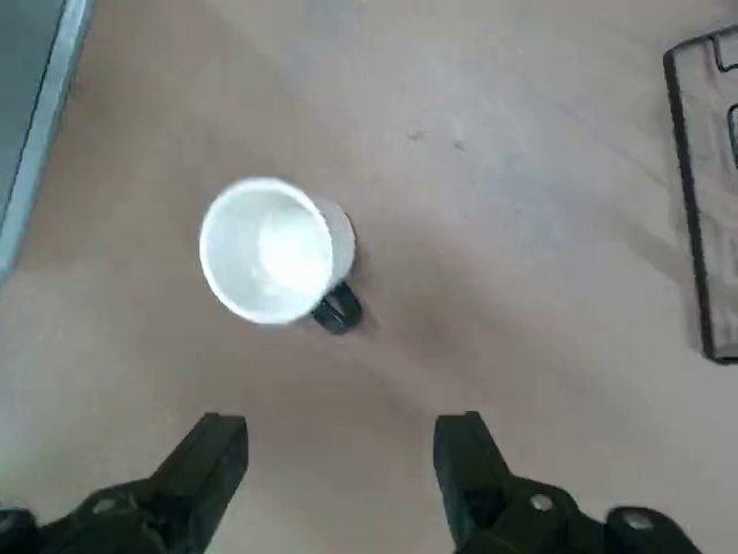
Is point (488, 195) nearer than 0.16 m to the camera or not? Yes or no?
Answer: no
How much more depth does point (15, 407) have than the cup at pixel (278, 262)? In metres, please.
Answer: 0.105 m
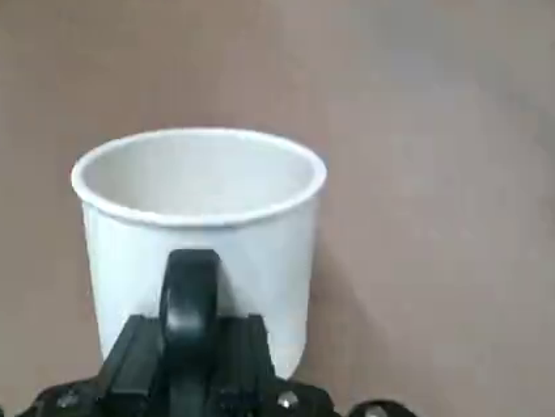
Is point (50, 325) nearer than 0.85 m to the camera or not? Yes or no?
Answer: yes
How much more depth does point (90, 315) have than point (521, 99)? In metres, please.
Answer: 0.052 m
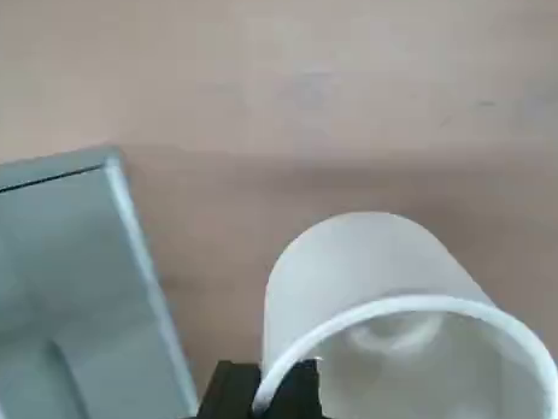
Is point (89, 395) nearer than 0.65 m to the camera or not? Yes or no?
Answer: yes
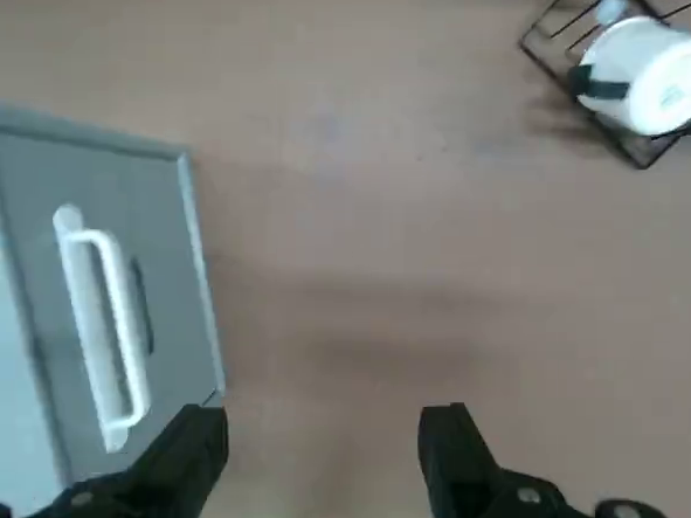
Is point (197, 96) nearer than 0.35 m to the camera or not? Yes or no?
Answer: no
